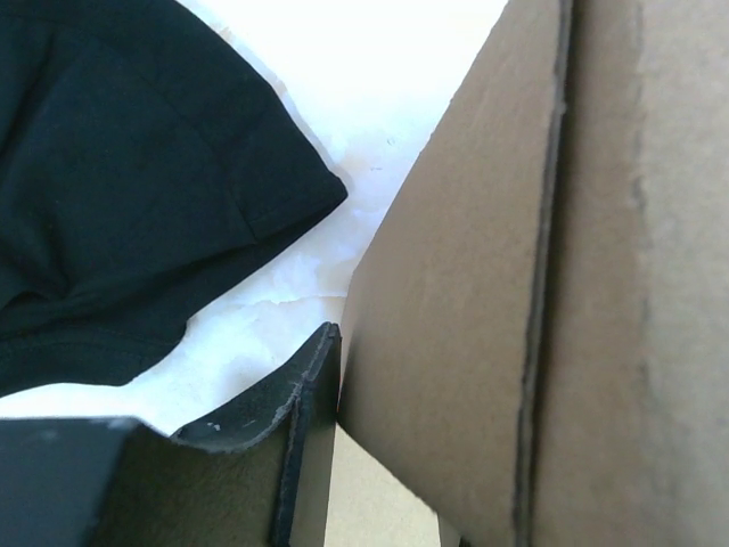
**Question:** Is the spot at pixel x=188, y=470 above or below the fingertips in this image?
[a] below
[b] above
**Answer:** a

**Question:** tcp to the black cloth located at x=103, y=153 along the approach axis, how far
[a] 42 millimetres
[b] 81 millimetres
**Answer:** b

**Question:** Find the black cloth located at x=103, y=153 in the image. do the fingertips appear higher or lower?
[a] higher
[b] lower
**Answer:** b

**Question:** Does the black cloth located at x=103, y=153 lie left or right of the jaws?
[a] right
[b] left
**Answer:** b

